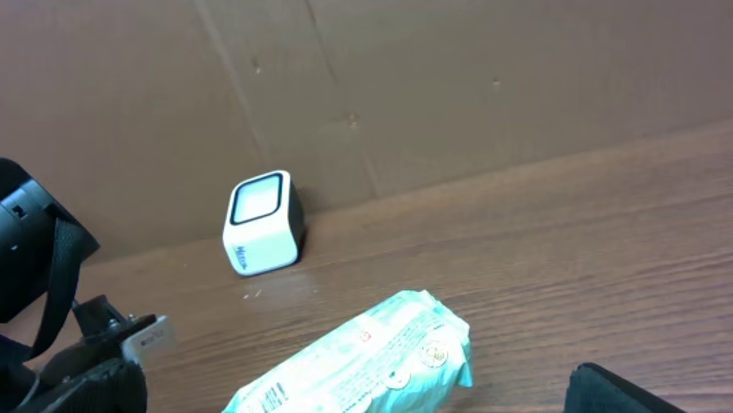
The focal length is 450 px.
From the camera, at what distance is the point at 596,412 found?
0.084 metres

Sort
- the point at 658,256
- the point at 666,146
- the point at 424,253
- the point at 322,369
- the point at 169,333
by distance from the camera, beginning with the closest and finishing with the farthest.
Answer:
the point at 322,369
the point at 169,333
the point at 658,256
the point at 424,253
the point at 666,146

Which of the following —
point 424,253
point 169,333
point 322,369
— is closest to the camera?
point 322,369

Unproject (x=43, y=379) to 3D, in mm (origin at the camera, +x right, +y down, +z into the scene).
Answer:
(-178, 95, 236)

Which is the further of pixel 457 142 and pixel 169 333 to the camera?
pixel 457 142

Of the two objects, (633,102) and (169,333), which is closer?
(169,333)

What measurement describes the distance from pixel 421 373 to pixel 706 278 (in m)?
0.253

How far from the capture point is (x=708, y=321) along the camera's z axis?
29.2 centimetres

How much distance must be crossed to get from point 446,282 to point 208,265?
0.373 metres

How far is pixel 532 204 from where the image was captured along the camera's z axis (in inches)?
19.52

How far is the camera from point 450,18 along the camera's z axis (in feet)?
1.743

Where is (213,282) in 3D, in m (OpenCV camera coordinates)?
(-0.202, 0.101, 0.581)

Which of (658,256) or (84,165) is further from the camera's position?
(84,165)

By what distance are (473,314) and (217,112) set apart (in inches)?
18.21

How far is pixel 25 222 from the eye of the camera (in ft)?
0.734

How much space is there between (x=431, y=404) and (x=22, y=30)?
763mm

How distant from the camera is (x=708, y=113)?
20.81 inches

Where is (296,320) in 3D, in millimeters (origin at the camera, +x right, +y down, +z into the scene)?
(-71, 115, 445)

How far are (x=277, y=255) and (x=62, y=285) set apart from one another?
320mm

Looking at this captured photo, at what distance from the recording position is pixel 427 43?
0.548m

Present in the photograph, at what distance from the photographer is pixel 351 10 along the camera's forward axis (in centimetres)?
54.6

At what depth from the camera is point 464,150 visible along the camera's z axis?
600 mm

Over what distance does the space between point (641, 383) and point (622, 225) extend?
0.182 meters
